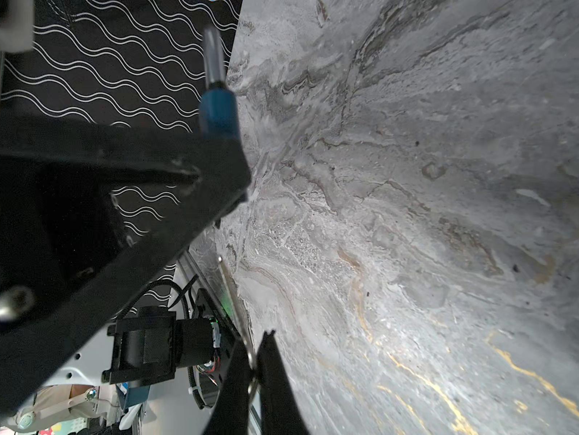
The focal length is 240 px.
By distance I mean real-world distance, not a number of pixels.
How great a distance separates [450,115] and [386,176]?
5.4 cm

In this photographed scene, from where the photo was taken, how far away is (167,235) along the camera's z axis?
2.44 inches

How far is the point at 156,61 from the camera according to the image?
0.484 metres

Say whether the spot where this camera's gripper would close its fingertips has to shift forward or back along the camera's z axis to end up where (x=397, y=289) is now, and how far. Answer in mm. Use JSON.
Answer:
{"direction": "forward", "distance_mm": 99}

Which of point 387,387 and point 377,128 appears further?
point 377,128

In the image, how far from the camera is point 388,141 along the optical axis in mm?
213

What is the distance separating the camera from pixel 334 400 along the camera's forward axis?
0.220 metres

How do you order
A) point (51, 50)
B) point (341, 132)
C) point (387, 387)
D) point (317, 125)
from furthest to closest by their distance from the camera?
point (51, 50) → point (317, 125) → point (341, 132) → point (387, 387)

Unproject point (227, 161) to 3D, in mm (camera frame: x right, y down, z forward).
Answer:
(-19, -16, 70)

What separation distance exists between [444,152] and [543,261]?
0.252 feet

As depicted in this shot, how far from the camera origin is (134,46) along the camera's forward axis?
1.488 feet

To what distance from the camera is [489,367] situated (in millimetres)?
153

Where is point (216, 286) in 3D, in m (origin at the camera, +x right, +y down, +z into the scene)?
(-0.134, 0.116, 0.423)

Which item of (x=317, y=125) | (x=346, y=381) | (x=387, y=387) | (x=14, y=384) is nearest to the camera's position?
(x=14, y=384)

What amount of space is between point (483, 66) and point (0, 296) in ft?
0.808

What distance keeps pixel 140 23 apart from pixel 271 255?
52.4 centimetres

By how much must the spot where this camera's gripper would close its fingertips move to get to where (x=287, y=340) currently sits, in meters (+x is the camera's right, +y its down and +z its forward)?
(0.011, 0.078, 0.178)

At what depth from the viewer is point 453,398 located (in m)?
0.163

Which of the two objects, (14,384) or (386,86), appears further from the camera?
(386,86)

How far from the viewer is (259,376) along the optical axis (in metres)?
0.077

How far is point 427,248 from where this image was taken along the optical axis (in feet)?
0.599

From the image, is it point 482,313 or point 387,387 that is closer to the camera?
point 482,313

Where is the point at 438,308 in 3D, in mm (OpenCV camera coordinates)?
(94, 55, 174)

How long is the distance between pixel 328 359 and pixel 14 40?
276mm

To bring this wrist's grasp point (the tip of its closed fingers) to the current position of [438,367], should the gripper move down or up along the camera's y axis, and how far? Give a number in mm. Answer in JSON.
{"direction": "down", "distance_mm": 40}

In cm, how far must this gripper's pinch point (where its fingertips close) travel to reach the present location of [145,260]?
5.6

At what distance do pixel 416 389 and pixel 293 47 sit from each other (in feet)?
1.212
